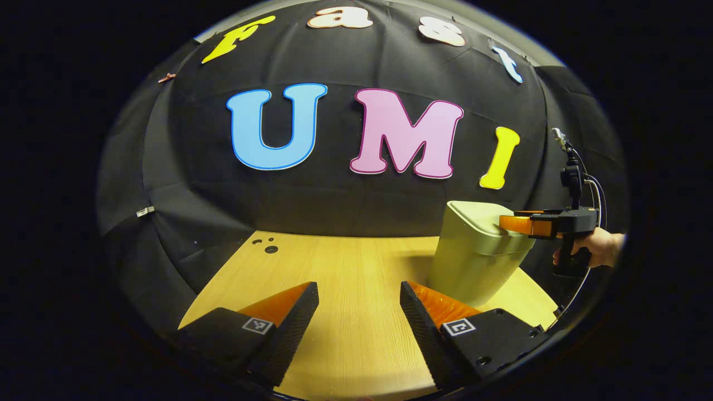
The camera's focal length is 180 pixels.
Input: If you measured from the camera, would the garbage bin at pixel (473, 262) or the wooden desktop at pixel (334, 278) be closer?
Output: garbage bin
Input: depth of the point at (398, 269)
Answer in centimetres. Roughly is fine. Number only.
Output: 54
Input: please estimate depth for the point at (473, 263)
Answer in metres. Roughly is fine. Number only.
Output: 0.28
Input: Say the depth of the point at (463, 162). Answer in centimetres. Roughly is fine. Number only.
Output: 54
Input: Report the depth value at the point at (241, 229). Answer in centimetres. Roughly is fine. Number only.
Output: 64
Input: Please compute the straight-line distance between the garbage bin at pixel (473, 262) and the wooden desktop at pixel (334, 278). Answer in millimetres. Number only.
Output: 381
